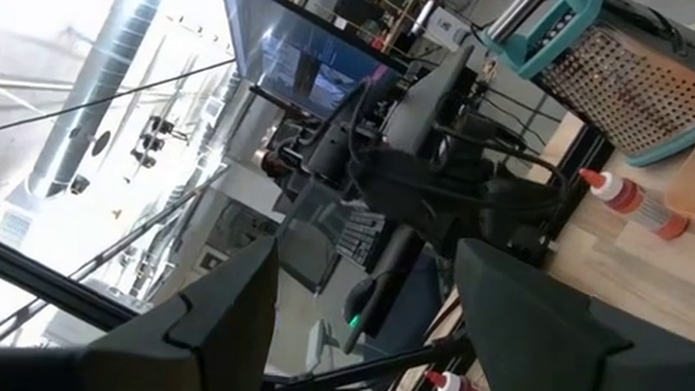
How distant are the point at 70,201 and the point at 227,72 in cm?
191.9

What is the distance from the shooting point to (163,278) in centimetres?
436.2

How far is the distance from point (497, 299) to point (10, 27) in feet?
11.27

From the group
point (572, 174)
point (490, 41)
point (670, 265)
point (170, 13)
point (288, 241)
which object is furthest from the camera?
point (170, 13)

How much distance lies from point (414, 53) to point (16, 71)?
3603mm

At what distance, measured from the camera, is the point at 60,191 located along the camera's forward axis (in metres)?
3.52

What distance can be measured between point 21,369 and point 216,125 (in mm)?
4775

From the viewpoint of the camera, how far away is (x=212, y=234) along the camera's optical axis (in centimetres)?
450.5

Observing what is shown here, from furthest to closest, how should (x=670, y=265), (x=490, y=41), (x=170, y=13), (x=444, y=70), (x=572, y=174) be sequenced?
(x=170, y=13) > (x=444, y=70) > (x=572, y=174) > (x=490, y=41) > (x=670, y=265)

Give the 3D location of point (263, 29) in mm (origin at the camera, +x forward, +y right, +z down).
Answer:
(1084, -203, -398)

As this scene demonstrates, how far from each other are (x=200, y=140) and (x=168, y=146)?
0.32 m

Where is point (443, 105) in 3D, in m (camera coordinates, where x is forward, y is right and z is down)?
(1.137, 0.232, -0.221)

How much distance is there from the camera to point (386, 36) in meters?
4.63

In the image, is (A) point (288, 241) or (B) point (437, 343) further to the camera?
(A) point (288, 241)

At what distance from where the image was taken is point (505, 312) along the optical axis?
0.08m

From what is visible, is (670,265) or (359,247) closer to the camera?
(670,265)

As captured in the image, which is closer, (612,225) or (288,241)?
(612,225)

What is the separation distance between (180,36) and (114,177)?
4.711ft

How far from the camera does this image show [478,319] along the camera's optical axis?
0.10 meters

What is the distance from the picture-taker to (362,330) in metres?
1.07

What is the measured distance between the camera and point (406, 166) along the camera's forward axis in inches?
17.05

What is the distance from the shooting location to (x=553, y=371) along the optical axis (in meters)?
0.07

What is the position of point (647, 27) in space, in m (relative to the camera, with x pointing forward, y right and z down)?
(0.493, 0.315, -0.177)
